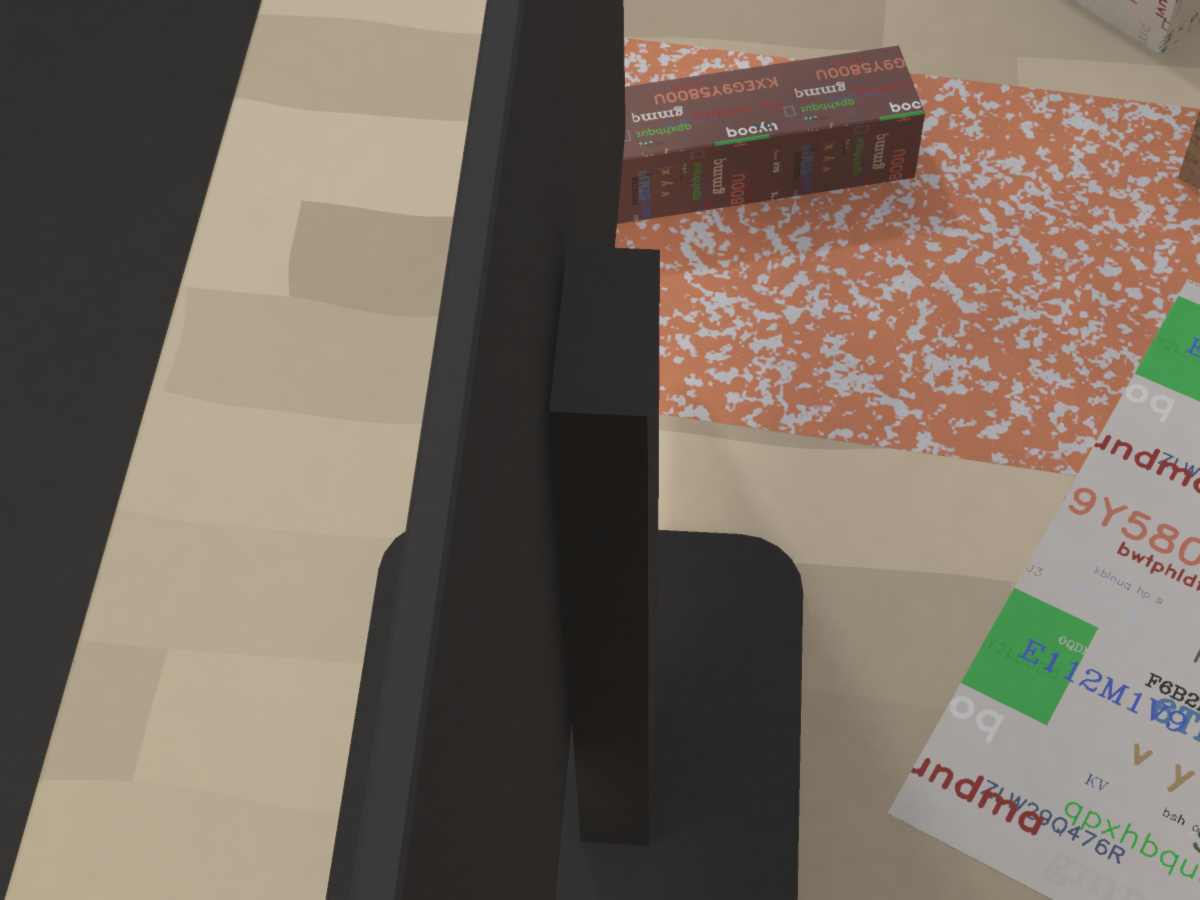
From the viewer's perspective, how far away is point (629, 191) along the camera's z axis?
887 millimetres

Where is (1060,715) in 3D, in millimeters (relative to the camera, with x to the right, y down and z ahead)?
(177, 102, 759)

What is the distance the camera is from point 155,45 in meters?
2.034

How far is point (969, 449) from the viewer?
83.0 cm

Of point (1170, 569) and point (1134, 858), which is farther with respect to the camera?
point (1170, 569)

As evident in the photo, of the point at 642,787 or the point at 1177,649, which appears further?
the point at 1177,649

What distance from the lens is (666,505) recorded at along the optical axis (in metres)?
0.818

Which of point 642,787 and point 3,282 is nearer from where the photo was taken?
point 642,787

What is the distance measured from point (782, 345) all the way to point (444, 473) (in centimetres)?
53.2

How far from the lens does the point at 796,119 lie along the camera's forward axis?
2.887 ft

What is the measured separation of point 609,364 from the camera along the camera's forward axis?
509 millimetres

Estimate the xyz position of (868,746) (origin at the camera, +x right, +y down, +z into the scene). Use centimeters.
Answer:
(10.2, 11.3, 75.4)

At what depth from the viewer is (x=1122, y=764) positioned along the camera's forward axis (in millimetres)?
747

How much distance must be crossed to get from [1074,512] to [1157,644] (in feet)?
0.217

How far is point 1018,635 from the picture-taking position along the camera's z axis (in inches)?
30.67

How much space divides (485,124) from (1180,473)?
1.671 ft

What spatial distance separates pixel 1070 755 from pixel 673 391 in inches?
8.93
